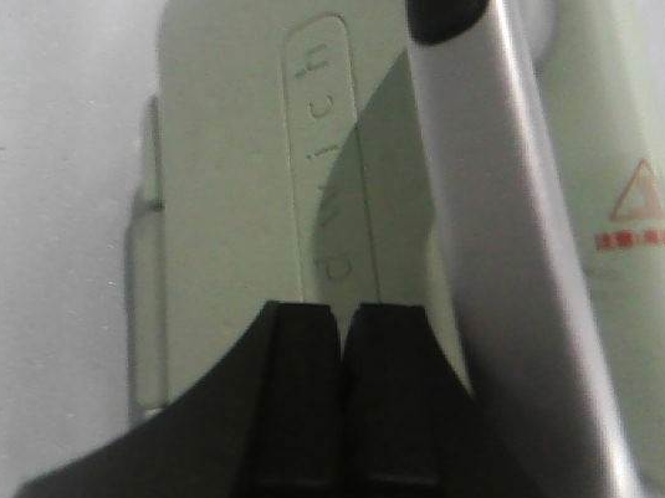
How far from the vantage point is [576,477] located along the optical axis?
9.4 cm

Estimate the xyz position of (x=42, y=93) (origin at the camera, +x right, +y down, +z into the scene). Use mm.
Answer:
(-146, -78, 308)

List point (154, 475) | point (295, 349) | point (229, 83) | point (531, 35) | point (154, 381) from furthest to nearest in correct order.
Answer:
1. point (154, 381)
2. point (229, 83)
3. point (531, 35)
4. point (295, 349)
5. point (154, 475)

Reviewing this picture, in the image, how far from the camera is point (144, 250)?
10.17 inches

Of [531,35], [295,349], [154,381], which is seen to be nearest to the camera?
[295,349]

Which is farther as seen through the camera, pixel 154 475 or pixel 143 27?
pixel 143 27

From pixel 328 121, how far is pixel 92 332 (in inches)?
7.32

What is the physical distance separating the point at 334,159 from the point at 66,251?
0.18 m

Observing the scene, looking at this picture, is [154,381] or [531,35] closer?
[531,35]

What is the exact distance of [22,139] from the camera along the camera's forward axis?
0.30 meters

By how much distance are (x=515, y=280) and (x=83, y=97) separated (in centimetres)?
28.2

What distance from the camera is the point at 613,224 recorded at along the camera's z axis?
4.87 inches

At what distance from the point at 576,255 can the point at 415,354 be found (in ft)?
0.10

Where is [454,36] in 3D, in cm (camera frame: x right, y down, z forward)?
(2.3, -3.9, 11.0)

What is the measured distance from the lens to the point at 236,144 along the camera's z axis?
19.7 centimetres

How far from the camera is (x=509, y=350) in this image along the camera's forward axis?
0.332 feet

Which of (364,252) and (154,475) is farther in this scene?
(364,252)

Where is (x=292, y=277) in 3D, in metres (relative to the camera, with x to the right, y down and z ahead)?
(-0.011, 0.008, 0.176)

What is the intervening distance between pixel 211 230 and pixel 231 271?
18mm

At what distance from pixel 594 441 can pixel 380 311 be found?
40 millimetres

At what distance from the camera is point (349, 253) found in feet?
0.53

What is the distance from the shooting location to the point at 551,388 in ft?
0.32

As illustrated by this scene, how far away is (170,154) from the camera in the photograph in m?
0.22
